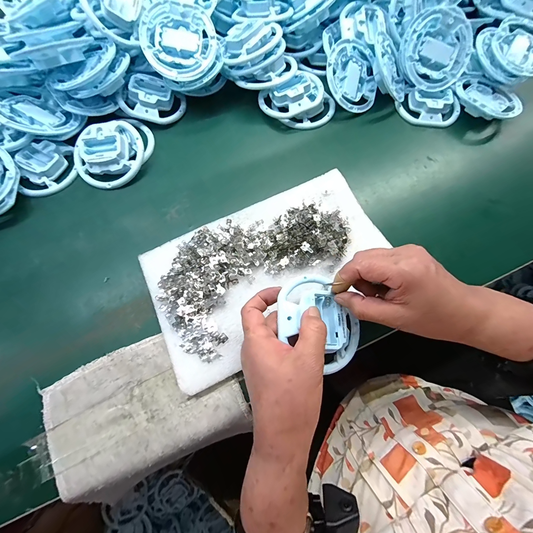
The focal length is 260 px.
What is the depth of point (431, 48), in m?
0.394
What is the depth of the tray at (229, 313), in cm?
32.9
